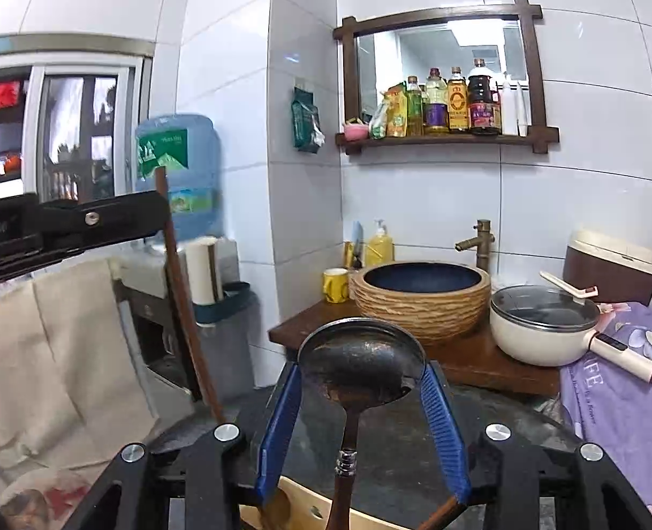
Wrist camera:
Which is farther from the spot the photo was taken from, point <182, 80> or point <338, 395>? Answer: point <182, 80>
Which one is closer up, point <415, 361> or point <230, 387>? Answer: point <415, 361>
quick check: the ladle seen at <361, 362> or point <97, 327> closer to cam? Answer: ladle seen at <361, 362>
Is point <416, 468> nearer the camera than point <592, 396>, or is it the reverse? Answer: point <416, 468>
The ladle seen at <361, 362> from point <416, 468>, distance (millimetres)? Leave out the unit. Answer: 401
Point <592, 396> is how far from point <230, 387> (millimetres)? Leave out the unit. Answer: 1071
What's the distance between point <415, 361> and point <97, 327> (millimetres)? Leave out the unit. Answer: 1164
